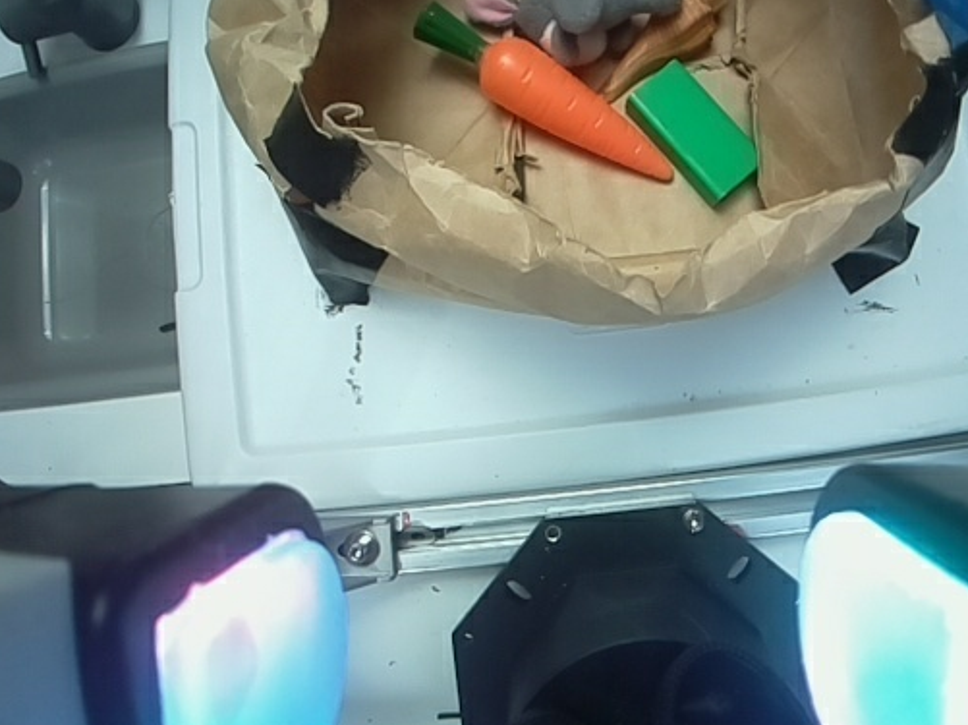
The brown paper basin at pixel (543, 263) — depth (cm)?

Roughly 16.5 cm

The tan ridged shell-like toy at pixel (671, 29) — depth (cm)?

Roughly 27.6 cm

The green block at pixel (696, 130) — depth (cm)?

Roughly 27.5 cm

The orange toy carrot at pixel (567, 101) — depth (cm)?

Roughly 26.9 cm

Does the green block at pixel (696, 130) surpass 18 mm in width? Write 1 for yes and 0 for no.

1

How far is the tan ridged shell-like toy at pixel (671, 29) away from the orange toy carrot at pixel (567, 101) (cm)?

Roughly 5.8 cm

